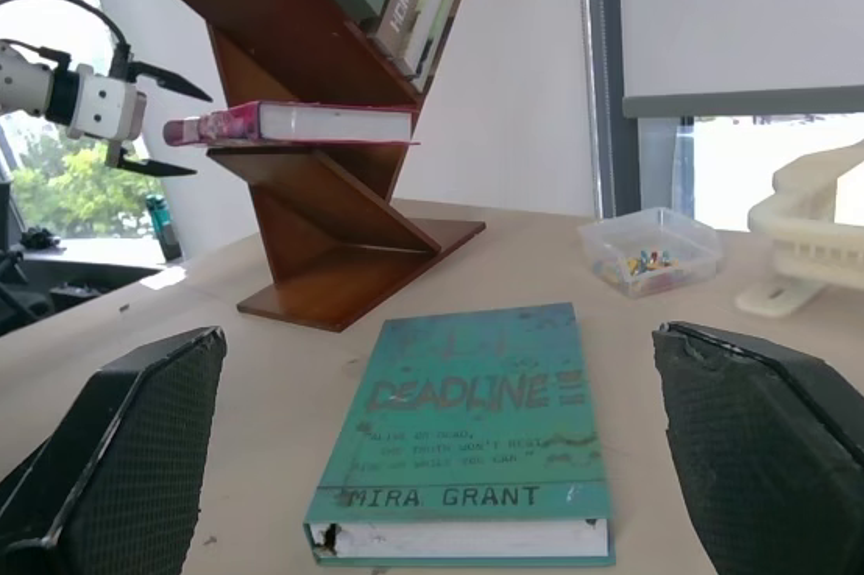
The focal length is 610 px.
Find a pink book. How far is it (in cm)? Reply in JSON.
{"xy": [261, 122], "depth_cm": 45.5}
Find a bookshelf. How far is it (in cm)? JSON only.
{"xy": [340, 246], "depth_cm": 75.3}
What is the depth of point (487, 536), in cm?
29.1
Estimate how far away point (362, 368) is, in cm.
50.2
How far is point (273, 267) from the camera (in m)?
0.695
